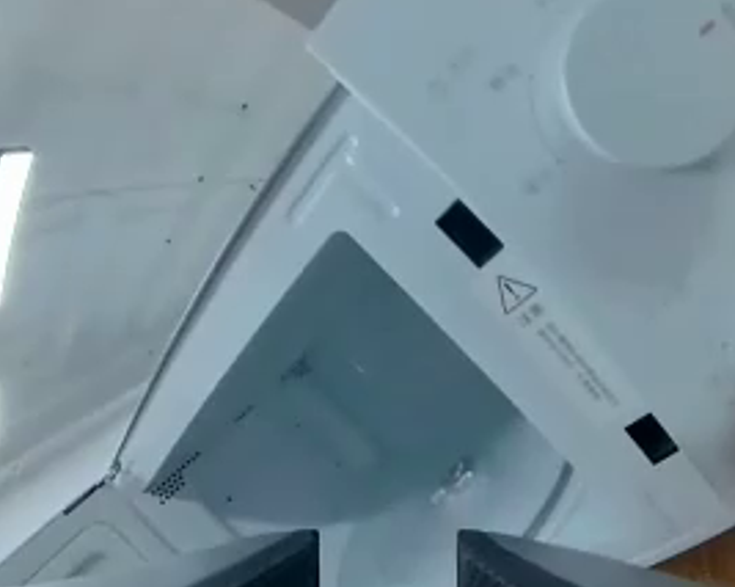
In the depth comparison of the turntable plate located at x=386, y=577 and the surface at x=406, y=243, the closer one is the surface at x=406, y=243.
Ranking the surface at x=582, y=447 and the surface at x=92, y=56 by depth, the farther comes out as the surface at x=92, y=56.
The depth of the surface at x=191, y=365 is 20.5 centimetres.
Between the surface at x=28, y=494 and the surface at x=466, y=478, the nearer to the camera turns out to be the surface at x=466, y=478.
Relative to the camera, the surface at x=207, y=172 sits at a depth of 392.1 centimetres.
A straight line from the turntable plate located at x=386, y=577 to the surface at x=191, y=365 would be 21.7 centimetres long.
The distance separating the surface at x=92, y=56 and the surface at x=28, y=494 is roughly 439.3 centimetres.
